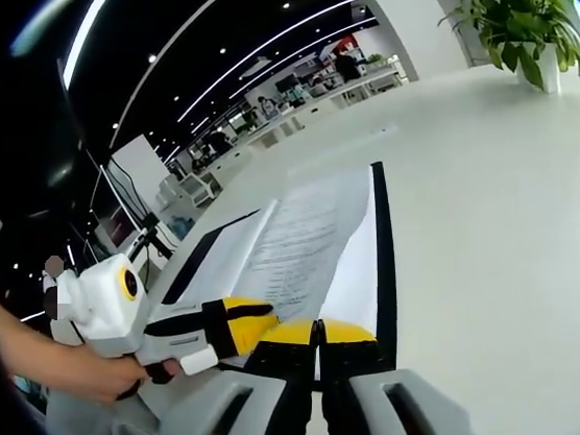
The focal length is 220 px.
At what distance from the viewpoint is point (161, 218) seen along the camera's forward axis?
381.1 cm

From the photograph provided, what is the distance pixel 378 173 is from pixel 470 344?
0.264m

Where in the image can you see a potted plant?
[517,23]

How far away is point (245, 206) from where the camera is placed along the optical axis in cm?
55.9

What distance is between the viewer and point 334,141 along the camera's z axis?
565mm

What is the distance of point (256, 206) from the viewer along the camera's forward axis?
50.6 centimetres

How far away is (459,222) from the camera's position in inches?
6.19

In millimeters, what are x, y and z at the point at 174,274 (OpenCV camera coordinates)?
(-304, 145, 505)

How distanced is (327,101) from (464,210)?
2.309 metres

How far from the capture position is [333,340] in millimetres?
80

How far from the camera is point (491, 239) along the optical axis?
0.122 meters

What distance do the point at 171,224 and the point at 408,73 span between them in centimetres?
451.4

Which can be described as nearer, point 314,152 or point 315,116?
point 314,152

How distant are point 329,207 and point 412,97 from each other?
0.554 m

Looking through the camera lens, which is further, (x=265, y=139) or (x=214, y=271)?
(x=265, y=139)

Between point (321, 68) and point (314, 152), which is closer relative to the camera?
point (314, 152)

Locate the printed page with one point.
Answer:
(304,232)

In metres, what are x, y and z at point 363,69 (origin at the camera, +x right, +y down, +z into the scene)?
(1.460, -3.174, 3.714)

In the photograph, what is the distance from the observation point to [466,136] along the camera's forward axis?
242 millimetres
